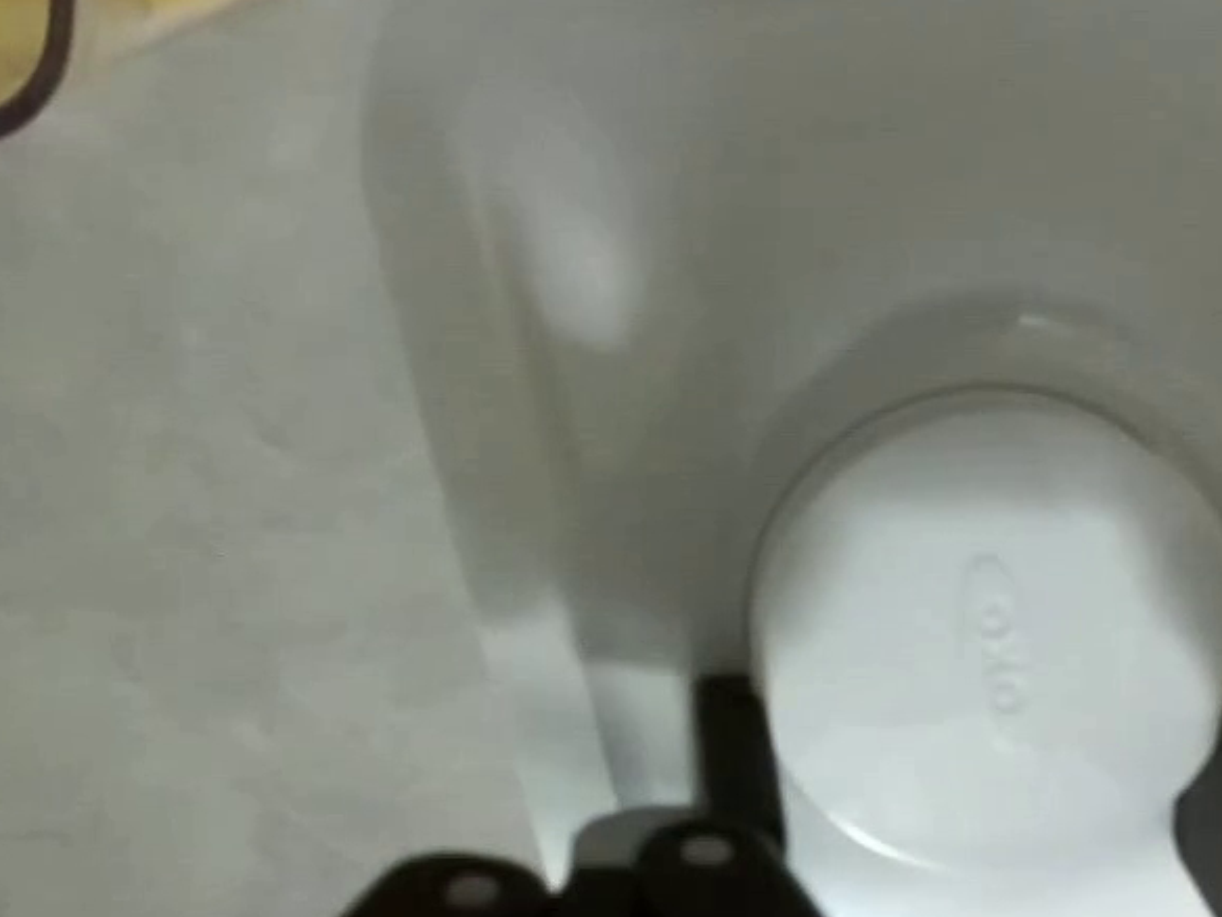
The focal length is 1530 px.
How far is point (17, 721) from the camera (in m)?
0.467
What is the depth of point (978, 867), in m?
0.166
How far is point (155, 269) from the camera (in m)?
0.399
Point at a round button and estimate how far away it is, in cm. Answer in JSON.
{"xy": [997, 585], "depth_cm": 15.7}
